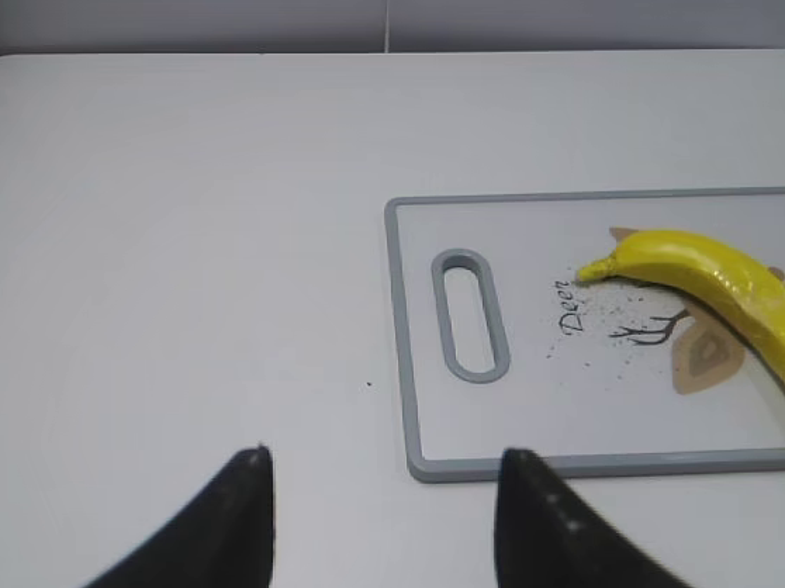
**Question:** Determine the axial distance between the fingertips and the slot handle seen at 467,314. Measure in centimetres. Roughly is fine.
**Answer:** about 32 centimetres

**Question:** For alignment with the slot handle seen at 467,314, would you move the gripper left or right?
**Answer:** right

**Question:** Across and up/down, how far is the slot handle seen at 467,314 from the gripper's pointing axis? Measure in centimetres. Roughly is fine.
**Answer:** 6 centimetres right, then 8 centimetres down

